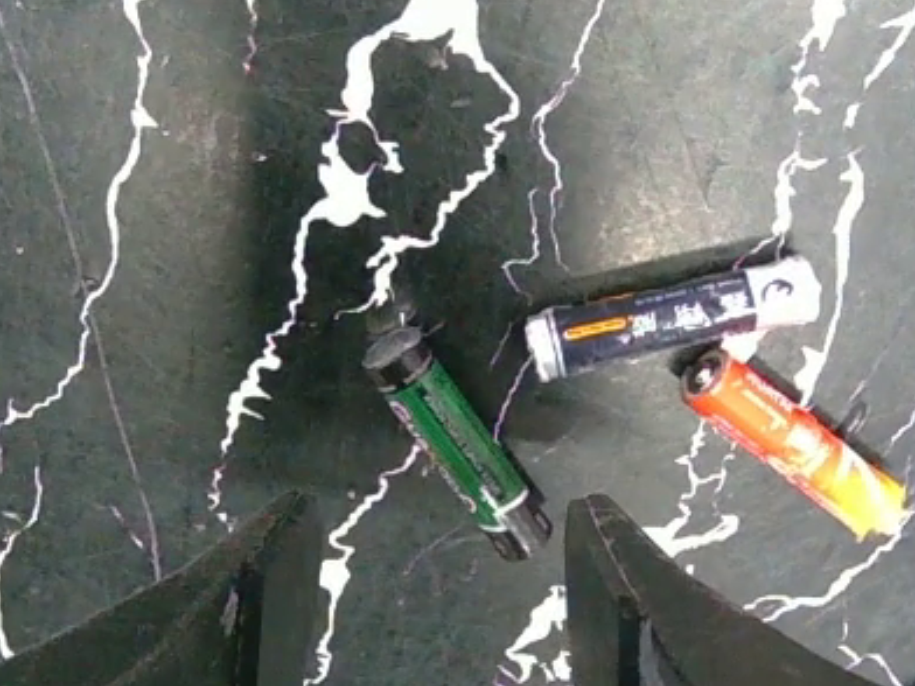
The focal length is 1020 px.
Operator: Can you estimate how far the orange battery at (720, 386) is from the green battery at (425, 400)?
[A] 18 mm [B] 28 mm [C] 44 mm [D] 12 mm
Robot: C
